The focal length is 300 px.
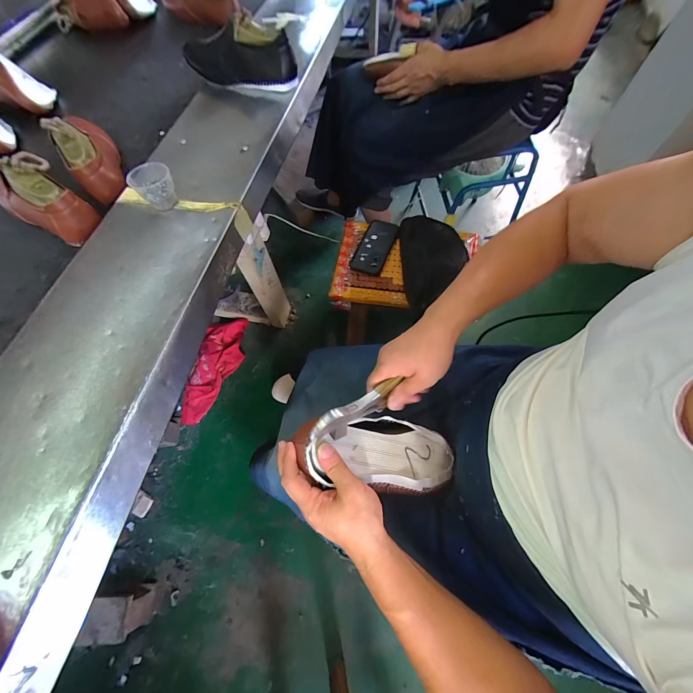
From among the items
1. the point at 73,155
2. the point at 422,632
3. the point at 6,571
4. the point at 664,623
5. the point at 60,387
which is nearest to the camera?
the point at 664,623

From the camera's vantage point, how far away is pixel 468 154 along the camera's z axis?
0.844 metres

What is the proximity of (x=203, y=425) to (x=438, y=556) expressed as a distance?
0.927m

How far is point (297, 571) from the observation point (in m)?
0.886

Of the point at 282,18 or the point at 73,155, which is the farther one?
the point at 282,18

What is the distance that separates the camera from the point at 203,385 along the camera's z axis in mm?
1108

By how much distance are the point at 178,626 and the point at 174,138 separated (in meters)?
1.234

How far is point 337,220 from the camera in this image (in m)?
1.446

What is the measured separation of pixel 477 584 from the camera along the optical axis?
0.360m

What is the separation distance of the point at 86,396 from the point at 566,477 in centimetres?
53.8

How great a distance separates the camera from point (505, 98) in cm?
72.5

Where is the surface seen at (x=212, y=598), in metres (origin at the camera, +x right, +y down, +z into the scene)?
(-0.387, 0.726, 0.861)

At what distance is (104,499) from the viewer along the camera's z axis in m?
0.338

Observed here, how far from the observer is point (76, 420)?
370mm

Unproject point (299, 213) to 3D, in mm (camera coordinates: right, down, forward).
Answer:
(-228, -637, 1434)

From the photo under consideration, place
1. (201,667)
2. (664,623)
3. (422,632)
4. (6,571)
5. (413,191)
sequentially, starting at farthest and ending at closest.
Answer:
(413,191) → (201,667) → (6,571) → (422,632) → (664,623)

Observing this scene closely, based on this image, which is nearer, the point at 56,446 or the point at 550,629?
the point at 550,629

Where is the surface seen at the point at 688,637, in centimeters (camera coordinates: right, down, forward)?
(17.9, 15.2, 15.6)

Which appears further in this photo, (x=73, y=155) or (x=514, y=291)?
(x=73, y=155)

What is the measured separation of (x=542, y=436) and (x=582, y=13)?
0.792 m

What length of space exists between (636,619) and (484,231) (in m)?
1.548

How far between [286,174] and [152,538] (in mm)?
1591

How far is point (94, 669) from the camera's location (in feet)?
2.612
